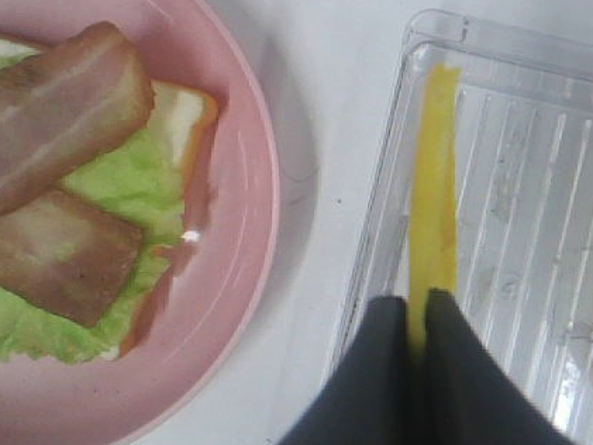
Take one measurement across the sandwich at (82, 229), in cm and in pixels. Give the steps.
Physical size ~ 12.3 cm
Edges: (82, 31), (82, 361)
Apparent size = 361 - 31 = 330 px
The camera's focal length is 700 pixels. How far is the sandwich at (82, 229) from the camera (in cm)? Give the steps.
Distance = focal length * physical size / apparent size = 700 * 12.3 / 330 = 26.1 cm
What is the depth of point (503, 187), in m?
0.300
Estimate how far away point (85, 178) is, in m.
0.267
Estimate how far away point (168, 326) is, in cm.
28.7
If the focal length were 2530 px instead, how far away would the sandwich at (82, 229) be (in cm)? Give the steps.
Distance = focal length * physical size / apparent size = 2530 * 12.3 / 330 = 94.3 cm
